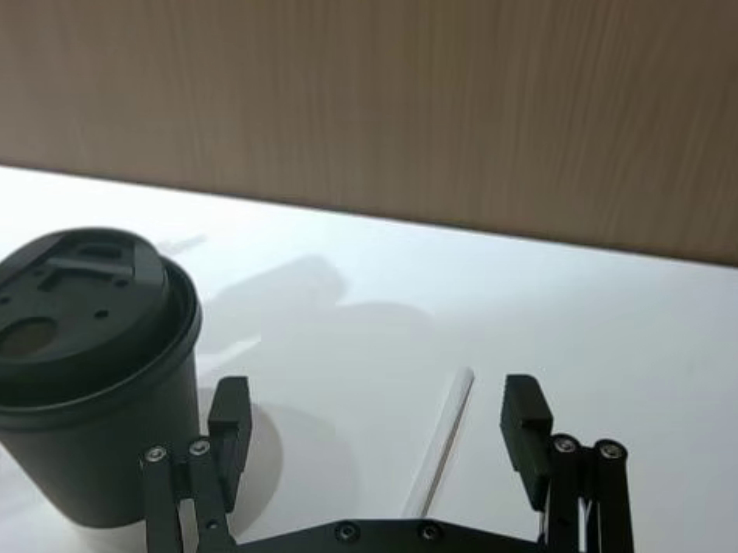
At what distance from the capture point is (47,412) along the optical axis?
178mm

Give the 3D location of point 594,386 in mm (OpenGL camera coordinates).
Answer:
(117, -57, -324)

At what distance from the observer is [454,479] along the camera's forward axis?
0.904 ft

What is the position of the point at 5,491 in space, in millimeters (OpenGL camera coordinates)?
(-161, -96, -263)

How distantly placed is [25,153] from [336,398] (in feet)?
1.264

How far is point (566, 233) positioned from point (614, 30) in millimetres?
135

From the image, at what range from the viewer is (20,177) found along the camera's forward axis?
512 mm

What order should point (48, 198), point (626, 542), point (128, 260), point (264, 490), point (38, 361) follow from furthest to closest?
point (48, 198)
point (264, 490)
point (128, 260)
point (38, 361)
point (626, 542)

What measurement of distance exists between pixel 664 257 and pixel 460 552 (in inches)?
13.97

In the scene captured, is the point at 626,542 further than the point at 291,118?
No

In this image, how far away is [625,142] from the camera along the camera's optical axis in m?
0.372

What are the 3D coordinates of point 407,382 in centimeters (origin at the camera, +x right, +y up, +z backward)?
(2.0, -5.5, -32.2)

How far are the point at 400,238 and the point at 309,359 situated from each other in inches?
5.26

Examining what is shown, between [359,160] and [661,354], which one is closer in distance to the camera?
[661,354]

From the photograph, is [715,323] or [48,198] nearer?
[715,323]

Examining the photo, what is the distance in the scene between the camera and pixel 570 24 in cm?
34.1

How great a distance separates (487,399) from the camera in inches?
12.37

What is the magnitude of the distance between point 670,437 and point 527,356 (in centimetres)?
7.8

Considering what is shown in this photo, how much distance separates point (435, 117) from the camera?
15.55 inches

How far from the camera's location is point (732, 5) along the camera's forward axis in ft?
1.035

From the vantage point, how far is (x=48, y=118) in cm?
48.3

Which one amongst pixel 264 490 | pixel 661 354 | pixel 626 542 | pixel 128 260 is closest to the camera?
pixel 626 542

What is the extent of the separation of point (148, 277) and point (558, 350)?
22.8 centimetres
